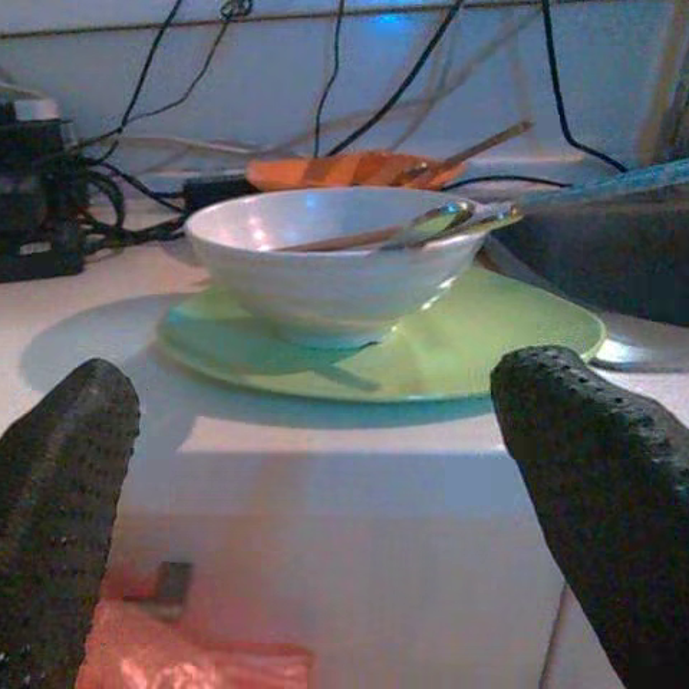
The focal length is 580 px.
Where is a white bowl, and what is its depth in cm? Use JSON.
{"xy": [339, 300], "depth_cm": 27.0}
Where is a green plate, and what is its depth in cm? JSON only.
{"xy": [441, 352], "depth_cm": 30.2}
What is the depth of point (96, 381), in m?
0.090
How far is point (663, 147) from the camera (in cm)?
62.8
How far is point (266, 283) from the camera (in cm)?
26.6
